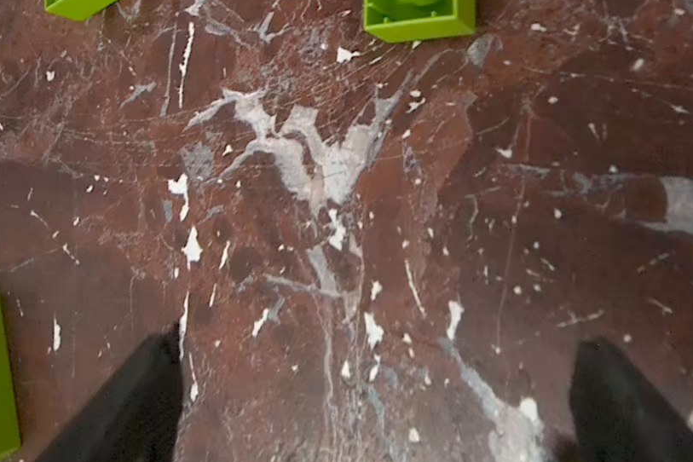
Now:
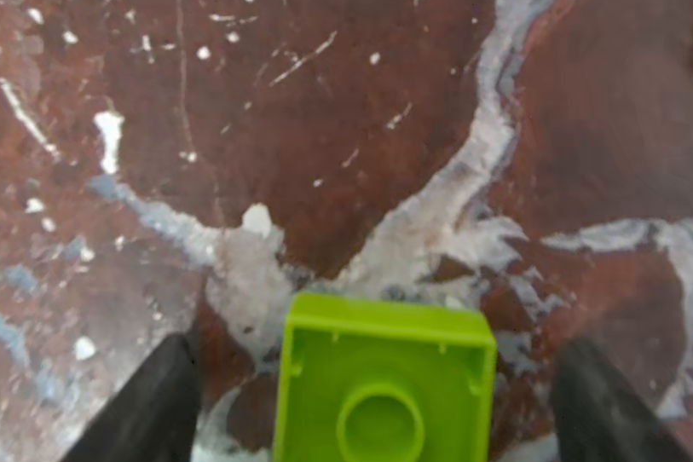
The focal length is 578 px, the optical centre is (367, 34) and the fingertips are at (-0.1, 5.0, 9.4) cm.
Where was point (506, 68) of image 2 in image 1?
out of view
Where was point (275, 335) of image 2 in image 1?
out of view
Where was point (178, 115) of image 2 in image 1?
[495, 321]
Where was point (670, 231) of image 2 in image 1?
out of view
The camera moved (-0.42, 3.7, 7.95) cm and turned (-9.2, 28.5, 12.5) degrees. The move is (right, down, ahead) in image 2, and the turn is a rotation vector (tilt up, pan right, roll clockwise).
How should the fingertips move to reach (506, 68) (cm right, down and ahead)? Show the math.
In image 1: out of view, so can't triangulate
Estimated depth ≈ 10.1 cm
Right of the camera = (x - centre x) · depth / focal length = (506 - 367) · 10.1 / 578 = 2.4 cm
Down from the camera = (y - centre y) · depth / focal length = (68 - 34) · 10.1 / 578 = 0.6 cm
From the fingertips = (right, down, depth) - fingertips = (2.4, 0.6, 10.1) - (-0.1, 5.0, 9.4) = (2.5, -4.4, 0.7) cm
Between the fingers? no
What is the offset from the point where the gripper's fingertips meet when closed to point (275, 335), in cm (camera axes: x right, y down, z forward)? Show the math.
In image 1: out of view, so can't triangulate
Estimated depth ≈ 10.0 cm
Right of the camera ≈ -1.6 cm
Down from the camera ≈ 4.9 cm
From the fingertips = (right, down, depth) - fingertips = (-1.6, 4.9, 10.0) - (-0.1, 5.0, 9.4) = (-1.5, -0.1, 0.6) cm
Between the fingers? maybe
